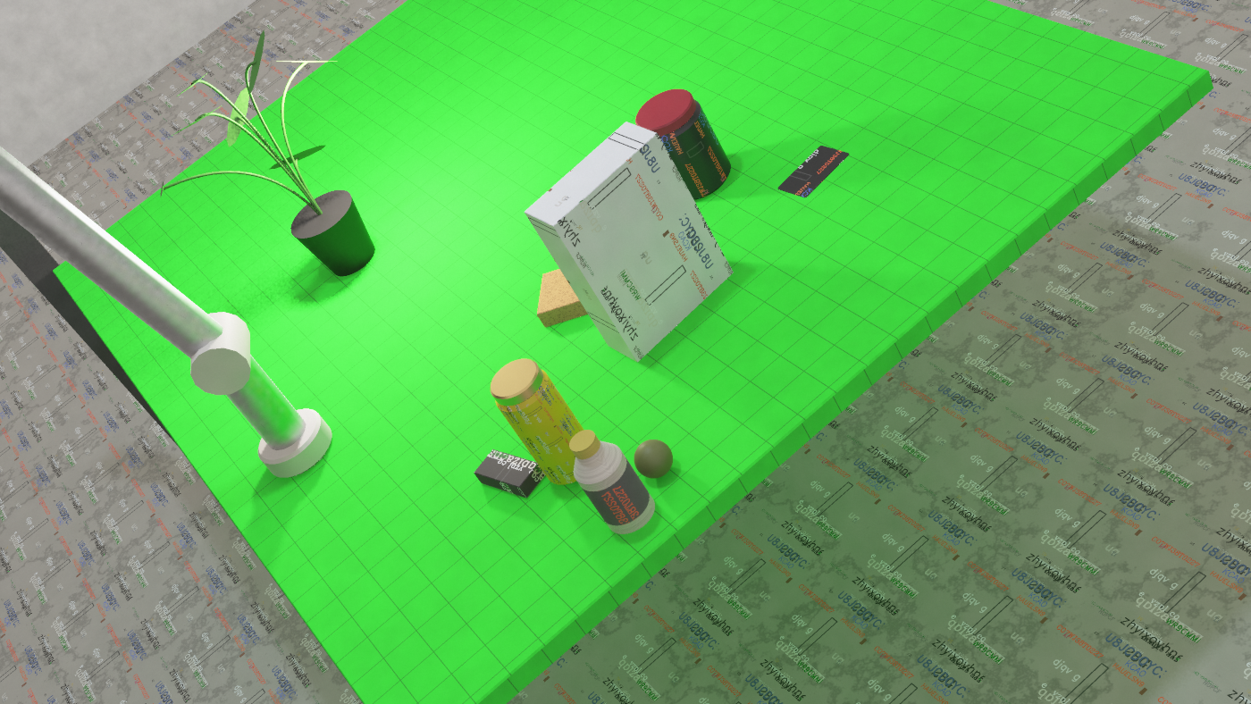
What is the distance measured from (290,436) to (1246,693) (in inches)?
48.24

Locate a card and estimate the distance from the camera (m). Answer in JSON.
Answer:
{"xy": [813, 171], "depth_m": 2.166}

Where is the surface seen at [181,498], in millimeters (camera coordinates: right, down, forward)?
(-881, 290, 3415)

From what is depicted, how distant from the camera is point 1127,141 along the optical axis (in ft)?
6.391

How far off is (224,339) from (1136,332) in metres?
1.362

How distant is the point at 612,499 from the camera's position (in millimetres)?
1816

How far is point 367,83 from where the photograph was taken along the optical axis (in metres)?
2.903

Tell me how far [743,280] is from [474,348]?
1.238 ft

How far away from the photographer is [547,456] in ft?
6.278

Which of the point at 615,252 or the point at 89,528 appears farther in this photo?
the point at 89,528

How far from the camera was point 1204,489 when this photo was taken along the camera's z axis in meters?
2.345

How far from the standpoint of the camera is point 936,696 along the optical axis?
2.298 meters

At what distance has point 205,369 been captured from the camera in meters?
2.077

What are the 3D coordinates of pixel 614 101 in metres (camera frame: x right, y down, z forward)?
(-0.016, -0.365, 2.504)

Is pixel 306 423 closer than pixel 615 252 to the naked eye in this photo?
No

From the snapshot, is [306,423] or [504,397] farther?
[306,423]

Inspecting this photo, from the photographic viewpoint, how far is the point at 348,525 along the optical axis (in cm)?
207.4

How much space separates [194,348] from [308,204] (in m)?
0.432
